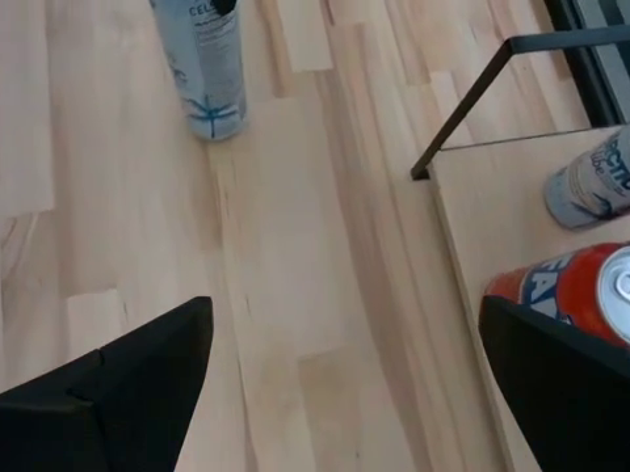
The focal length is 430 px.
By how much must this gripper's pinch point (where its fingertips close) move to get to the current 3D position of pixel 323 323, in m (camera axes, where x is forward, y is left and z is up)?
(0.254, 0.003, -0.056)

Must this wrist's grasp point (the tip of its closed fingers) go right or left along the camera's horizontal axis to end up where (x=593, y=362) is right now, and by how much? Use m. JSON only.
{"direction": "right", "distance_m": 0.036}

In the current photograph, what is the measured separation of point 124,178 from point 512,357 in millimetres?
368

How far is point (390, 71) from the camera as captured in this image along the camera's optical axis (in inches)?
17.04

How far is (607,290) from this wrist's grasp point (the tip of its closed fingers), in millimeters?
177

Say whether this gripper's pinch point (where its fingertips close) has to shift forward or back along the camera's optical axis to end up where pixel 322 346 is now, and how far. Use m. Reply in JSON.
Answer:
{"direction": "forward", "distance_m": 0.249}

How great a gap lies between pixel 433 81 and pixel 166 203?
0.290 meters

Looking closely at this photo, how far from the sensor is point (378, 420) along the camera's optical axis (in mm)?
347

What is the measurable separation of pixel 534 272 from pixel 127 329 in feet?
1.014

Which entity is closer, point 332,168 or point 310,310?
point 310,310

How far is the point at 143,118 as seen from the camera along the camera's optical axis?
0.397 m

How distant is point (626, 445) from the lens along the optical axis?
2.53 inches

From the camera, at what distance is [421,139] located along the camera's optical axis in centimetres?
41.6

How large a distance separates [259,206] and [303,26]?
0.200 m

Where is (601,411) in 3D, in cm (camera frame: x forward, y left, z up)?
(6.9, -4.7, -2.9)

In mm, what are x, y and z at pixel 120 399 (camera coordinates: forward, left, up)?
(64, 30, -25)

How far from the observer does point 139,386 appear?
0.227 ft

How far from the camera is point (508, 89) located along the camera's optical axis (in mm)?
439

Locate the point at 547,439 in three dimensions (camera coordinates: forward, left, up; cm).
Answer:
(8.2, -4.5, -4.0)

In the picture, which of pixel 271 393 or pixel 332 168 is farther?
pixel 332 168

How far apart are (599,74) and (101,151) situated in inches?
19.55

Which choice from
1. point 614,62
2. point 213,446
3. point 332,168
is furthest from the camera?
point 614,62

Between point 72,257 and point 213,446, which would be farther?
point 72,257

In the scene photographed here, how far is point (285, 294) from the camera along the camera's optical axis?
1.204 feet

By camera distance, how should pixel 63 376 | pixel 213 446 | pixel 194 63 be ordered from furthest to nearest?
pixel 213 446 > pixel 194 63 > pixel 63 376

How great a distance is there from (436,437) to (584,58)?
0.405 m

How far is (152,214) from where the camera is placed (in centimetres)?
37.5
